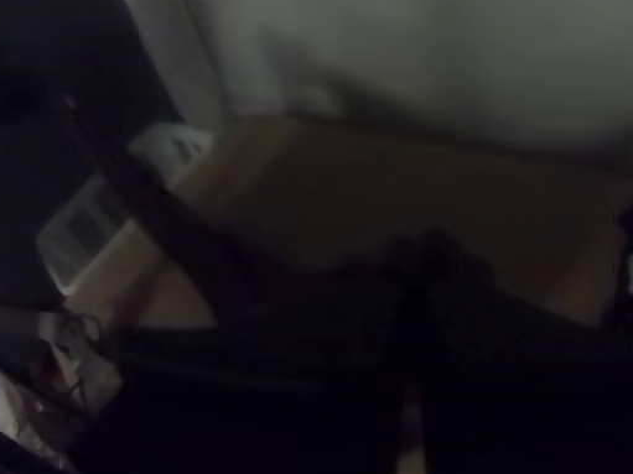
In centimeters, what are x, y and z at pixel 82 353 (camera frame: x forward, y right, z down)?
(62.3, -40.2, 20.8)

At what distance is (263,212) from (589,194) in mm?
553

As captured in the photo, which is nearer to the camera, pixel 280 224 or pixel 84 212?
pixel 280 224

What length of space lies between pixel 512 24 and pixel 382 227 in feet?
1.289

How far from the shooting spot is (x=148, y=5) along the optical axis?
1.389m

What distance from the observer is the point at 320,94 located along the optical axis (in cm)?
105.4

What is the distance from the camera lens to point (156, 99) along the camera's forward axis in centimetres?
183.9

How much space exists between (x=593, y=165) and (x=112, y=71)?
6.065 ft

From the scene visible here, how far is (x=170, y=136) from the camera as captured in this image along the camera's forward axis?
1.239m

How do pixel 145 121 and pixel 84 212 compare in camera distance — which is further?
pixel 145 121

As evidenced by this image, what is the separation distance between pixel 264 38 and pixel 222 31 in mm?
200

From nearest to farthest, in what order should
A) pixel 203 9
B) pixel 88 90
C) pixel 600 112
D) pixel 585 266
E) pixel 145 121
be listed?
pixel 585 266
pixel 600 112
pixel 203 9
pixel 88 90
pixel 145 121

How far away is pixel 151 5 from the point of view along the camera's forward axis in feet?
4.479

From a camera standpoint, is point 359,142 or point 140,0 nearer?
point 359,142

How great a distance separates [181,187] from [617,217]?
2.873 ft

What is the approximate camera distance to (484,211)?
1.923 ft

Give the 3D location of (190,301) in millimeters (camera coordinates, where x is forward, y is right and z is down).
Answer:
(693, -215, 112)

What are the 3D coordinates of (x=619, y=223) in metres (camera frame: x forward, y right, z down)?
(0.467, 0.402, -0.004)

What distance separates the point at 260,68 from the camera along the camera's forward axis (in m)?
1.153

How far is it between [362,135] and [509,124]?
0.964 ft

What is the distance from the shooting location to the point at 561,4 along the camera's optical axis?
19.02 inches

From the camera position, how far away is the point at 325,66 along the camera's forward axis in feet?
3.136

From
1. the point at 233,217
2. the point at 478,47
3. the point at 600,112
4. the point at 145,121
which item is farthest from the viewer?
the point at 145,121
